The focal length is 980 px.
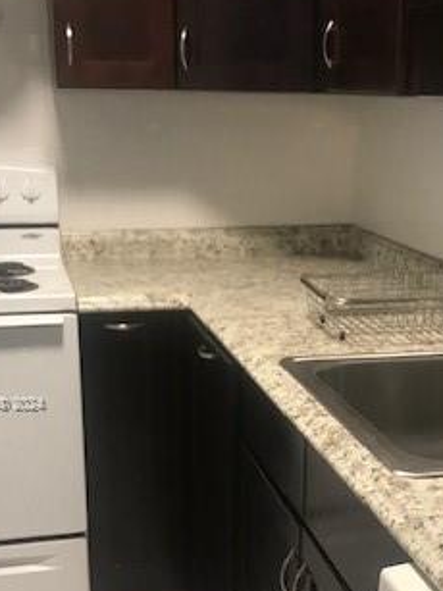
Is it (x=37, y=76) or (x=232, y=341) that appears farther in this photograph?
(x=37, y=76)

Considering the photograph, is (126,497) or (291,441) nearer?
(291,441)

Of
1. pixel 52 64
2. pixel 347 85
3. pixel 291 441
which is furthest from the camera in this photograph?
pixel 52 64

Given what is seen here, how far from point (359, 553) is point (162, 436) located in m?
1.16

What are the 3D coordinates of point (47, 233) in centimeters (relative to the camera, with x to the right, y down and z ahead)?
(-46, -16, 269)

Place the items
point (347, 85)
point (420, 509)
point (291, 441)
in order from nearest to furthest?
point (420, 509) < point (291, 441) < point (347, 85)

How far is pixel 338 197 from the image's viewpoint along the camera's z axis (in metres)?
3.03

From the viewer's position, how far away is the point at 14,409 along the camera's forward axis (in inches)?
89.2

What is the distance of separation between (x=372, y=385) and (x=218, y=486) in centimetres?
52

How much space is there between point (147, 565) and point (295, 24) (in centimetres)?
139

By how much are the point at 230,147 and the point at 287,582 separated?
1594 mm

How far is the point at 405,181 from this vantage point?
2664 millimetres

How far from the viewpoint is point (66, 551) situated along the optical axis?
2.38m

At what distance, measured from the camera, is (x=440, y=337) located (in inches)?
74.3

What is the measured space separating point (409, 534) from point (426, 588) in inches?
3.4

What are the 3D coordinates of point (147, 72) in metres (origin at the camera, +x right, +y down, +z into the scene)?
(-0.18, -0.53, 2.44)

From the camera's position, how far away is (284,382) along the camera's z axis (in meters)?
1.63

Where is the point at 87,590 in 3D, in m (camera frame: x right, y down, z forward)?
(-0.34, 0.74, 2.41)

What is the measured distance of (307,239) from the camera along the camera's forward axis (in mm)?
2978

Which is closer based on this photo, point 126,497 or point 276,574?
point 276,574

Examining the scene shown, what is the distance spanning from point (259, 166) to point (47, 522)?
1226 millimetres

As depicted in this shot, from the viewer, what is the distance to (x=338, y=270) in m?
2.70

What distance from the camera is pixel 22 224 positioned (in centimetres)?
268
